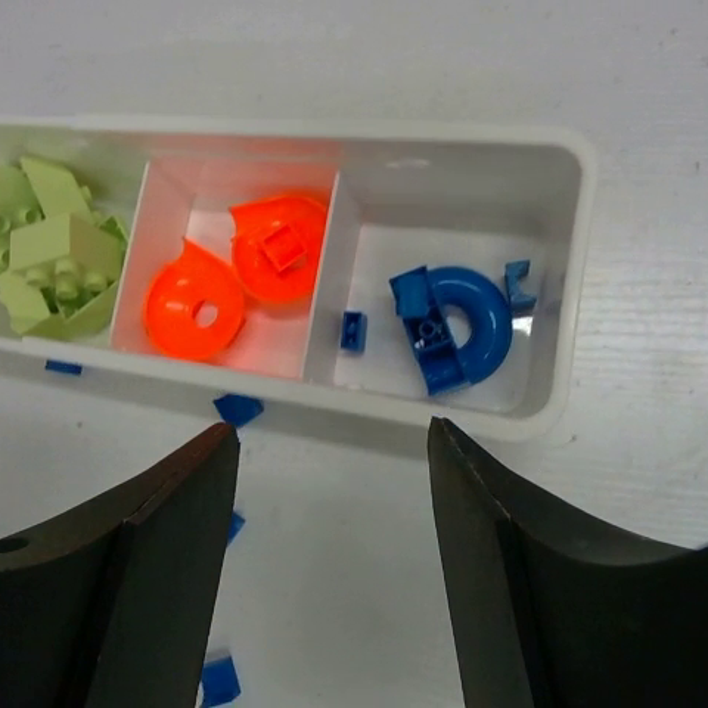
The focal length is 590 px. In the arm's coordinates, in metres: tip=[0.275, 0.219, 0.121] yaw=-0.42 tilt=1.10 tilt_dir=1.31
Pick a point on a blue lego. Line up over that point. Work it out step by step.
Blue lego: at (354, 320)
Spot straight below the gripper: (409, 449)
Error right in the image ≈ -0.018 m
Error up in the image ≈ 0.053 m
Image right, in the arm's axes = (cos(yaw), sin(yaw)) = (cos(-0.42), sin(-0.42)) = (0.913, -0.408)
Image up, in the arm's axes = (-sin(yaw), cos(yaw)) = (0.408, 0.913)
Move = error right · image right + error up · image up = -0.018 · (0.913, -0.408) + 0.053 · (0.408, 0.913) = (0.005, 0.056) m
Target = tip + move = (0.275, 0.219) + (0.005, 0.056) = (0.280, 0.275) m
Distance to move = √(0.005² + 0.056²) = 0.056 m
Lined up already (within 0.02 m)? 0.056 ≥ 0.02, so no
